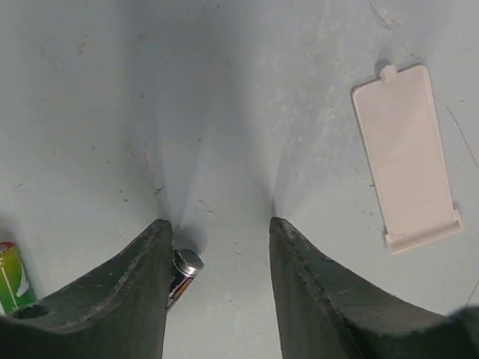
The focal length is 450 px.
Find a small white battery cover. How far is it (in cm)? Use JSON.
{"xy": [394, 103], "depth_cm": 14.0}
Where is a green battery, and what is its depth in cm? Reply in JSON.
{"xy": [2, 258], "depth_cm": 14.4}
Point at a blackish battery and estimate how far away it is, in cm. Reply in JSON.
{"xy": [186, 260], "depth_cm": 15.3}
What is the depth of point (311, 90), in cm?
13.7
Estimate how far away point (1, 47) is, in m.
0.126
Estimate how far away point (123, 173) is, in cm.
14.3
